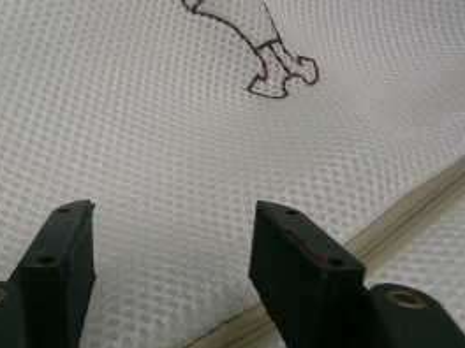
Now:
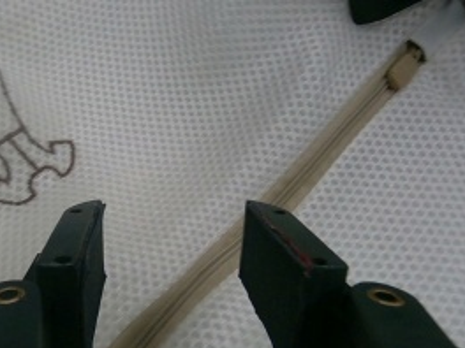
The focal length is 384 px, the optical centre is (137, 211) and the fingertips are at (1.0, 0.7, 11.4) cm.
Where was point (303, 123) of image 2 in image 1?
out of view
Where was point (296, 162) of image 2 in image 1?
out of view
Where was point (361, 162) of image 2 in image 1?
out of view
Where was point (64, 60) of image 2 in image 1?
out of view
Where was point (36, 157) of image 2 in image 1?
[289, 64]
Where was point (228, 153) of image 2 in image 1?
out of view
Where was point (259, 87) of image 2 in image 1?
out of view
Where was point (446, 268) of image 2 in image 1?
out of view
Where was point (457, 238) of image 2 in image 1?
out of view
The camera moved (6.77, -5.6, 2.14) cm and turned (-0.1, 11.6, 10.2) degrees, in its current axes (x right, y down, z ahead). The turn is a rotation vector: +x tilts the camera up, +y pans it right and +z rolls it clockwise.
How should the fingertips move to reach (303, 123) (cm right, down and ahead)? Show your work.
Match in image 1: out of view, so can't triangulate
Estimated depth ≈ 18.5 cm
Right of the camera = (x - centre x) * depth / focal length = (303 - 137) * 18.5 / 384 = 8.0 cm
Down from the camera = (y - centre y) * depth / focal length = (123 - 211) * 18.5 / 384 = -4.2 cm
Offset = (right, down, depth) - fingertips = (8.0, -4.2, 18.5) - (1.0, 0.7, 11.4) = (7.0, -4.9, 7.1) cm
Between the fingers? no
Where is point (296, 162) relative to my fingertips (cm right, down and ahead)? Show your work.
Match in image 1: out of view, so can't triangulate
Estimated depth ≈ 18.2 cm
Right of the camera = (x - centre x) * depth / focal length = (296 - 137) * 18.2 / 384 = 7.5 cm
Down from the camera = (y - centre y) * depth / focal length = (162 - 211) * 18.2 / 384 = -2.3 cm
Offset = (right, down, depth) - fingertips = (7.5, -2.3, 18.2) - (1.0, 0.7, 11.4) = (6.5, -3.0, 6.8) cm
Between the fingers? no
